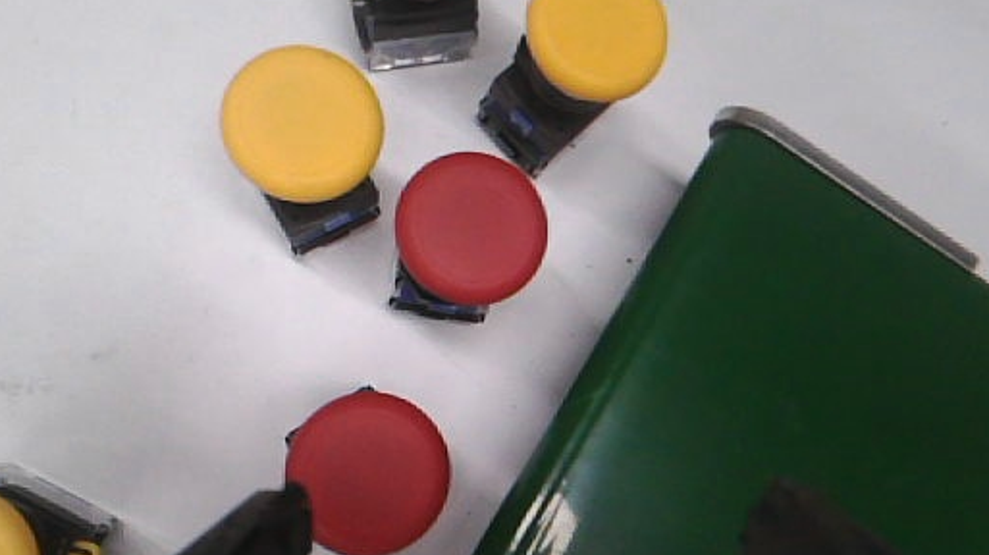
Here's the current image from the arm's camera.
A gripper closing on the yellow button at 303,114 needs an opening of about 1.5 in.
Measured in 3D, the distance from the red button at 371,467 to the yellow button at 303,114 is 3.4 in.
